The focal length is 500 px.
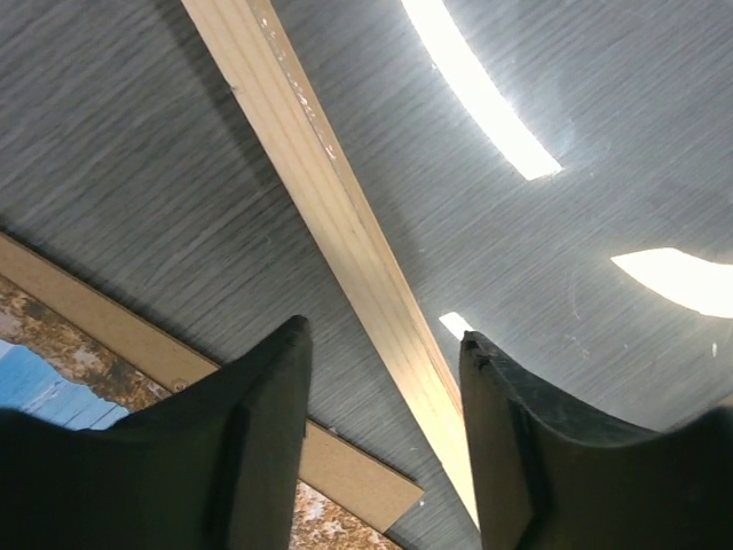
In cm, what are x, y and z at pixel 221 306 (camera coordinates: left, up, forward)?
(4.8, -1.1, 17.0)

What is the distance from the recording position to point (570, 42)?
0.526 feet

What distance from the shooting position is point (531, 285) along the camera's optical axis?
0.19 m

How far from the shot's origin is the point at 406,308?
160 millimetres

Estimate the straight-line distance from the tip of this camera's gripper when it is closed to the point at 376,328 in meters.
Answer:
0.01

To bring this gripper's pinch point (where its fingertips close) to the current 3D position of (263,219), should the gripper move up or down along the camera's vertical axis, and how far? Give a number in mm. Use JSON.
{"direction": "up", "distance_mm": 36}

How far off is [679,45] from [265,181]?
153 millimetres

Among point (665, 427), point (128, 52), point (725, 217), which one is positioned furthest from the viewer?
point (665, 427)

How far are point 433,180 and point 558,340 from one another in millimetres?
93

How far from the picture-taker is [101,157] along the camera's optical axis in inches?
5.74

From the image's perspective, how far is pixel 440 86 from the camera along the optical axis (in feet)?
0.52

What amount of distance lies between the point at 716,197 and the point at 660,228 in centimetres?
2.8

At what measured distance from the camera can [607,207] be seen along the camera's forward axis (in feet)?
0.61

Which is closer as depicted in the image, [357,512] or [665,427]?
[357,512]

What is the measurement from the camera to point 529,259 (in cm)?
18.9

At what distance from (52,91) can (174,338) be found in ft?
0.27

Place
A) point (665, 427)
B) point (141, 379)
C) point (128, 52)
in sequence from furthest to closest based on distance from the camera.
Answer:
point (665, 427), point (141, 379), point (128, 52)

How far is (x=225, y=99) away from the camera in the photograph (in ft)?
0.48

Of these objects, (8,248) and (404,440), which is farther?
(404,440)

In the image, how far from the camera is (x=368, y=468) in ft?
0.67

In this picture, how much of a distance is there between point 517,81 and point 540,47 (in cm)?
1.3

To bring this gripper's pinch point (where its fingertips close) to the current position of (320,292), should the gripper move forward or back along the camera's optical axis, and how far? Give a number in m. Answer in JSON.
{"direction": "forward", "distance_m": 0.027}

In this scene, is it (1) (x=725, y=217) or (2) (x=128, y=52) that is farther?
(1) (x=725, y=217)

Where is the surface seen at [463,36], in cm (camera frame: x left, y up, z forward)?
(-3.1, 7.5, 15.3)

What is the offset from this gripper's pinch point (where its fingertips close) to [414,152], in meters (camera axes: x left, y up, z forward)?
(-0.010, 0.059, 0.015)

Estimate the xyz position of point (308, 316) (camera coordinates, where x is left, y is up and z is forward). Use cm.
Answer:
(2.0, -1.5, 17.8)

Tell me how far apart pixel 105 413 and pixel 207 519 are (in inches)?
4.97
